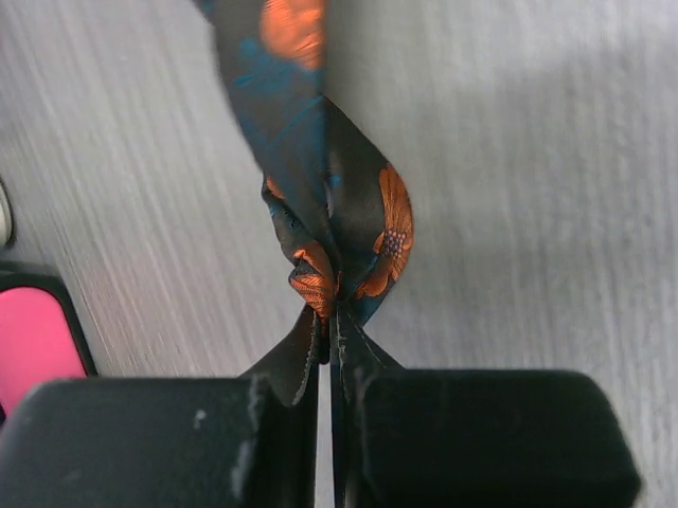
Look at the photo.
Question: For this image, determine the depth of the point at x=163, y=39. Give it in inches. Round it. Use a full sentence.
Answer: The camera is separated from the point at x=163, y=39 by 7 in.

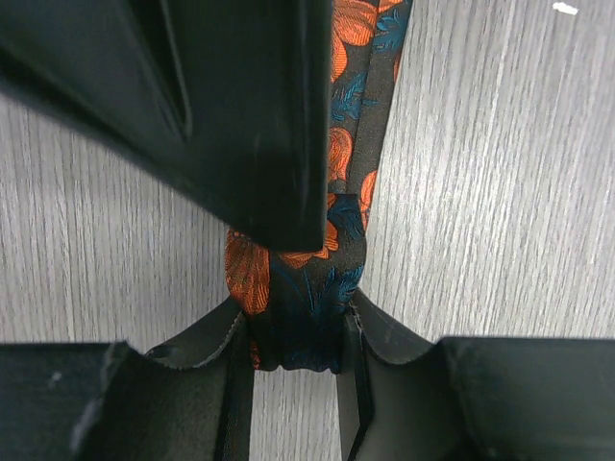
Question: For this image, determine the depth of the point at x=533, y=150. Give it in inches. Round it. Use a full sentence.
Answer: The camera is separated from the point at x=533, y=150 by 6 in.

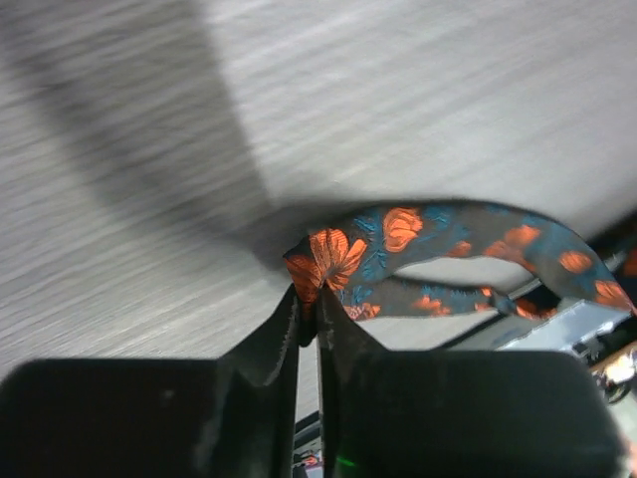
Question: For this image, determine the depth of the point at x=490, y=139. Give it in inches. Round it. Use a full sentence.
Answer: The camera is separated from the point at x=490, y=139 by 6 in.

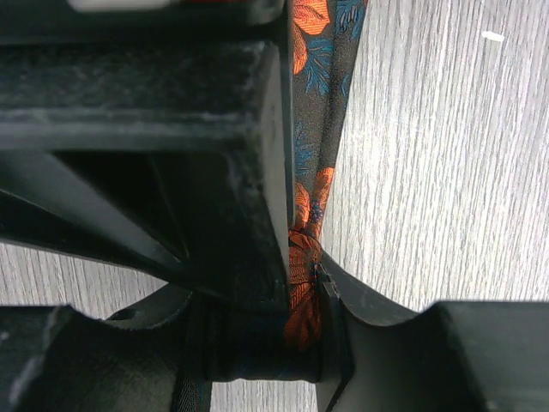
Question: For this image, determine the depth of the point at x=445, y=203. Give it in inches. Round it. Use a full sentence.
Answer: The camera is separated from the point at x=445, y=203 by 6 in.

